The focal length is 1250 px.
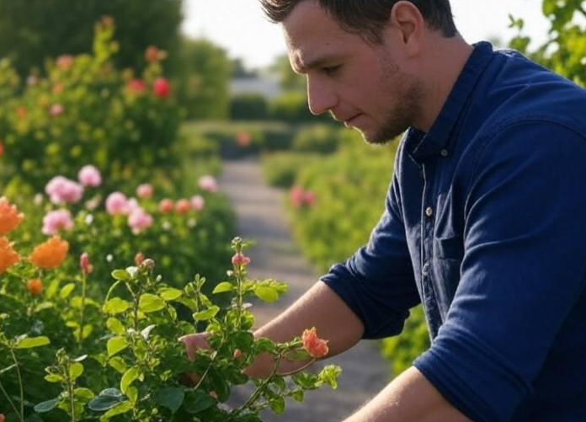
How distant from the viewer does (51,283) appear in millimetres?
3322

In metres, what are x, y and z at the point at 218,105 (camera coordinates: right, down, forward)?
(-2.81, -3.96, 47.20)

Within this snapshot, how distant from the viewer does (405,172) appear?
2.53 meters

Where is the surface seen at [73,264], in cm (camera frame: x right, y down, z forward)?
(-82, 20, 468)

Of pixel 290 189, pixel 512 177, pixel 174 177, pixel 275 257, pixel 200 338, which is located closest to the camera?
pixel 512 177

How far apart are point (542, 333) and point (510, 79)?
540 mm

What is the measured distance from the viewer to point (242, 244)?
235 cm

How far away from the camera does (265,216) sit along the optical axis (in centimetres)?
1712

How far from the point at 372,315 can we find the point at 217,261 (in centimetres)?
519

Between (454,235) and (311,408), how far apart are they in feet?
15.5

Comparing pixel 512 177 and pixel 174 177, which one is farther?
pixel 174 177

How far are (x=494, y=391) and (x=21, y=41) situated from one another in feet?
77.6

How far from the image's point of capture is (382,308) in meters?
2.73

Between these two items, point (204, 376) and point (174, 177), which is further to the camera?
point (174, 177)

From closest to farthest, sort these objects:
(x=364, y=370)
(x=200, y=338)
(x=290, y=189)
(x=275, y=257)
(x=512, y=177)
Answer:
(x=512, y=177) < (x=200, y=338) < (x=364, y=370) < (x=275, y=257) < (x=290, y=189)

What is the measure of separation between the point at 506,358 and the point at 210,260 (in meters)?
5.74

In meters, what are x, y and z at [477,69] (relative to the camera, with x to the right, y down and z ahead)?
(0.34, -0.26, 2.28)

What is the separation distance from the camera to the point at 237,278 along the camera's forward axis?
226cm

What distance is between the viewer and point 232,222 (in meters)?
11.3

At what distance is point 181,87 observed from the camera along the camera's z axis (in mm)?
25866

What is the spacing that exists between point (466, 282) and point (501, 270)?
0.07 m

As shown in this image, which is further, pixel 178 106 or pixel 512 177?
pixel 178 106

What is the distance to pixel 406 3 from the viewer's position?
221 centimetres
